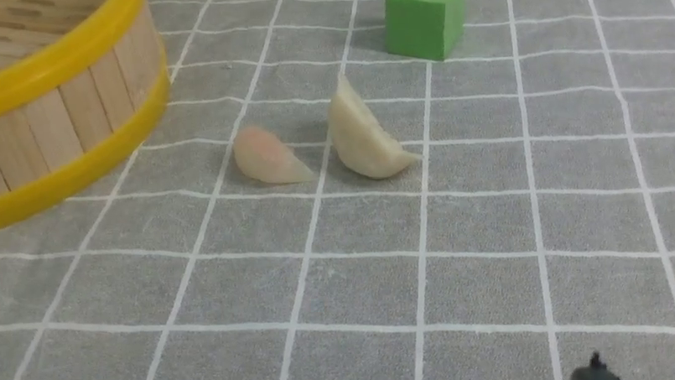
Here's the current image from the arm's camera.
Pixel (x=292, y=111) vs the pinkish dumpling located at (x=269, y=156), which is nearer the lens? the pinkish dumpling located at (x=269, y=156)
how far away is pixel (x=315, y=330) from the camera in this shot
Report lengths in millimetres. around 289 millimetres
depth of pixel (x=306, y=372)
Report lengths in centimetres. around 27.3 centimetres
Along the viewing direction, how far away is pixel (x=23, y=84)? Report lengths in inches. around 13.1 inches
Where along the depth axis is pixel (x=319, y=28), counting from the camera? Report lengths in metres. around 0.479 metres
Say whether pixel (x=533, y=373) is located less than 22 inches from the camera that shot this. yep
